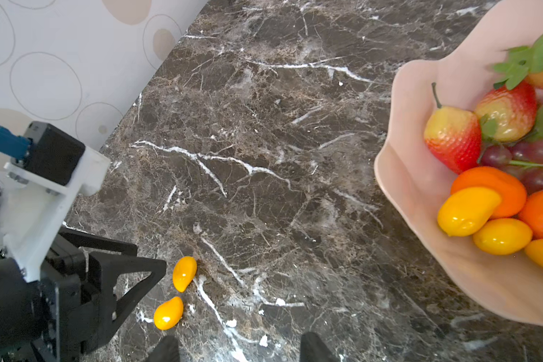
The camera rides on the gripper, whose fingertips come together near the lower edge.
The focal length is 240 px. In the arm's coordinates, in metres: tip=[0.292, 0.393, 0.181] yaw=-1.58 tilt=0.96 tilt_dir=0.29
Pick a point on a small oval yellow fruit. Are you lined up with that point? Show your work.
Small oval yellow fruit: at (468, 209)
Going straight down, the gripper lands at: (305, 334)
Gap right in the picture ≈ 0.132 m
Gap up in the picture ≈ 0.077 m
Picture right, in the arm's axes = (cos(yaw), sin(yaw)) = (cos(-1.58), sin(-1.58)) = (-0.009, -1.000)
Picture up, in the arm's axes = (-sin(yaw), cos(yaw)) = (1.000, -0.009)
Move = gap right × picture right + gap up × picture up = 0.132 × (-0.009, -1.000) + 0.077 × (1.000, -0.009) = (0.076, -0.133) m
Goal = tip + move = (0.292, 0.393) + (0.076, -0.133) = (0.368, 0.260) m
Distance to move = √(0.076² + (-0.133)²) = 0.153 m
Lined up (within 0.02 m)? 0.153 ≥ 0.02, so no
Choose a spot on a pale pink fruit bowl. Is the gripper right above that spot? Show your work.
Pale pink fruit bowl: at (506, 283)
Going straight down, the gripper lands at: (305, 334)
Gap right in the picture ≈ 0.142 m
Gap up in the picture ≈ 0.030 m
Picture right, in the arm's axes = (cos(yaw), sin(yaw)) = (cos(-1.58), sin(-1.58)) = (-0.009, -1.000)
Picture up, in the arm's axes = (-sin(yaw), cos(yaw)) = (1.000, -0.009)
Move = gap right × picture right + gap up × picture up = 0.142 × (-0.009, -1.000) + 0.030 × (1.000, -0.009) = (0.029, -0.142) m
Goal = tip + move = (0.292, 0.393) + (0.029, -0.142) = (0.321, 0.251) m
Distance to move = √(0.029² + (-0.142)²) = 0.145 m
Lined up (within 0.02 m)? 0.145 ≥ 0.02, so no
